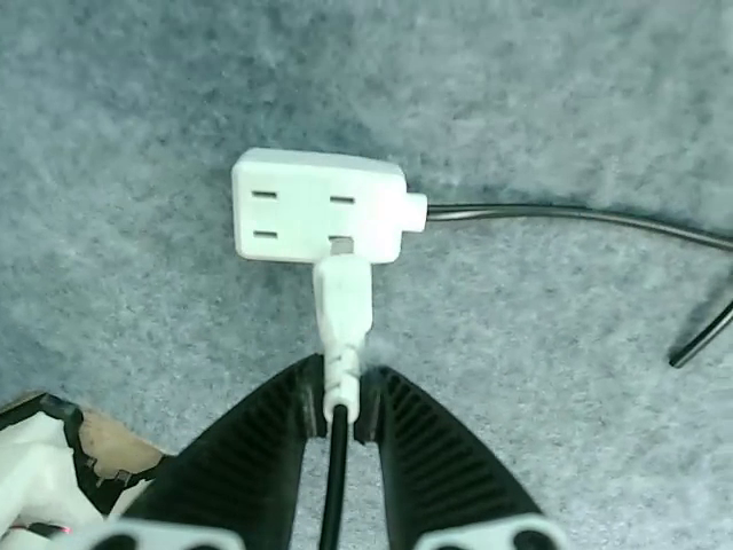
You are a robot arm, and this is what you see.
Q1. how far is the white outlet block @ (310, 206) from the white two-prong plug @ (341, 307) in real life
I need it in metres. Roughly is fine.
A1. Roughly 0.04 m.

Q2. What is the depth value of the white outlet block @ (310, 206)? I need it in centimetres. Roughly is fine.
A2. Estimated at 15 cm.

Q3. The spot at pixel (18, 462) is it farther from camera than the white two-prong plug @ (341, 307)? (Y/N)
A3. Y.

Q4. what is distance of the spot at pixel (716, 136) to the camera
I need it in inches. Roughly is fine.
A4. It's 6 in away.

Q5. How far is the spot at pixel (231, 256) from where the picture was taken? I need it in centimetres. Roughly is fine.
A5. 17 cm or so.

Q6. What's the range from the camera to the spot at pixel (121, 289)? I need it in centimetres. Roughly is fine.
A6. I'd say 18 cm.

